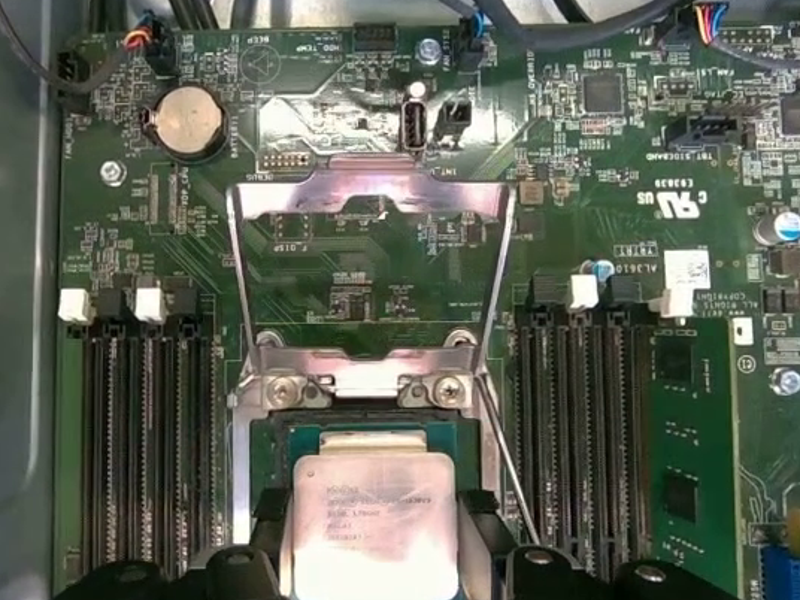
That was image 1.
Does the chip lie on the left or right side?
right

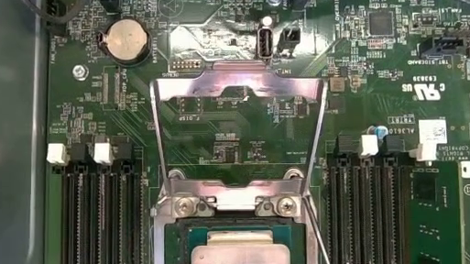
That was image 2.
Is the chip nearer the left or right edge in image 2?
right

